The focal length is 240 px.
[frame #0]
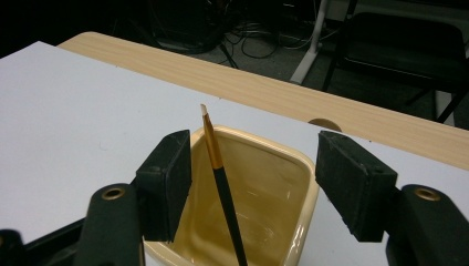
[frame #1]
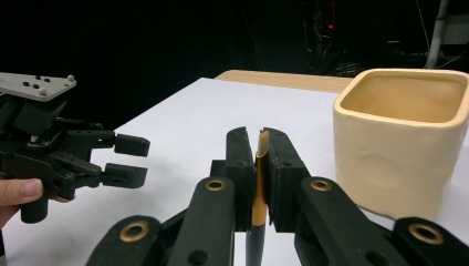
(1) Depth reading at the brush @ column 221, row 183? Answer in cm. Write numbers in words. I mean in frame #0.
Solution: fifteen centimetres
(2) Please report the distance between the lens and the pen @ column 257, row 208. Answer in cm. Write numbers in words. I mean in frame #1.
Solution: nine centimetres
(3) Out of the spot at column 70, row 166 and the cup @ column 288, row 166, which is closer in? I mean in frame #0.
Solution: the cup @ column 288, row 166
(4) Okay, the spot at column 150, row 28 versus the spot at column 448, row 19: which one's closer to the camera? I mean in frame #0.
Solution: the spot at column 448, row 19
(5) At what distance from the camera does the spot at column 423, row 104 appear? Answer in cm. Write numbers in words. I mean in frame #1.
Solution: twenty-one centimetres
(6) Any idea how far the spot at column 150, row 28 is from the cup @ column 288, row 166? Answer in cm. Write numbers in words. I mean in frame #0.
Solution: one hundred sixty-two centimetres
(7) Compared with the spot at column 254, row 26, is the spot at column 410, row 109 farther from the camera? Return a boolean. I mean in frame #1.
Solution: false
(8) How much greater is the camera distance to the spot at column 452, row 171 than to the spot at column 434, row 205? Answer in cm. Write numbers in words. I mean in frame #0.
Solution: twenty centimetres
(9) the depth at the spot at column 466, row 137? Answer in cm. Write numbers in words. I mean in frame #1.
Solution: twenty-seven centimetres
